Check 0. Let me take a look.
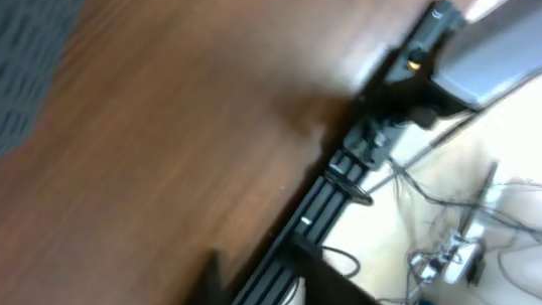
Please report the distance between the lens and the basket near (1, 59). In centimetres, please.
22.9 cm
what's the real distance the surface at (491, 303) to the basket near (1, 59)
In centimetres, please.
198.0 cm
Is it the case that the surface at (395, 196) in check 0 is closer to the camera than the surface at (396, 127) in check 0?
no
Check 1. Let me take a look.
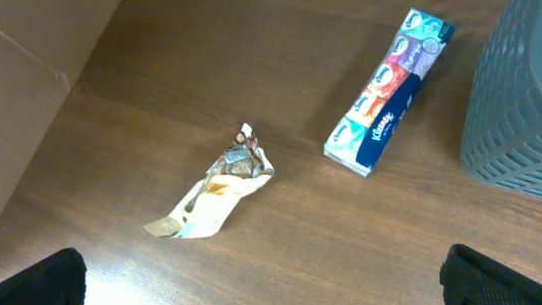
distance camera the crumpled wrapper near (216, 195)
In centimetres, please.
45.6 cm
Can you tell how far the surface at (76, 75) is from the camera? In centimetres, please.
63.3 cm
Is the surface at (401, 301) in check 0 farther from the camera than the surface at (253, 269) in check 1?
yes
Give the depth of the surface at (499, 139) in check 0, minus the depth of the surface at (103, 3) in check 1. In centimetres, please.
103.5 cm
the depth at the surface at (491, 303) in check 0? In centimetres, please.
154.2 cm
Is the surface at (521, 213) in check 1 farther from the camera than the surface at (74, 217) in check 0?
yes
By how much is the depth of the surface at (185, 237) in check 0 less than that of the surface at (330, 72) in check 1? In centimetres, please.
13.8 cm
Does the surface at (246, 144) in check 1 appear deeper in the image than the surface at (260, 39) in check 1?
no
